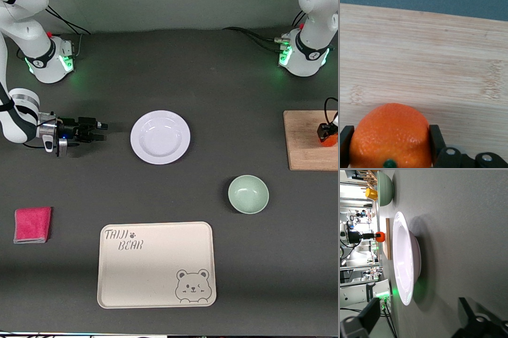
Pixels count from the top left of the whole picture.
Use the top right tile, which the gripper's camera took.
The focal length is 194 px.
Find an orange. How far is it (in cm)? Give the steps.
Location: (390, 139)
Endpoints: (350, 144), (429, 144)
Apparent size = 429 - 350 = 79 px
Real size: about 5.5 cm
Distance = focal length * real size / apparent size = 194 * 5.5 / 79 = 13.5 cm
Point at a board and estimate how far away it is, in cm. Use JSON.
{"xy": [393, 47], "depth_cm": 17.7}
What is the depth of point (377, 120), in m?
0.136
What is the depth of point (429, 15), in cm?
17.4
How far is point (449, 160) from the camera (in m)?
0.105
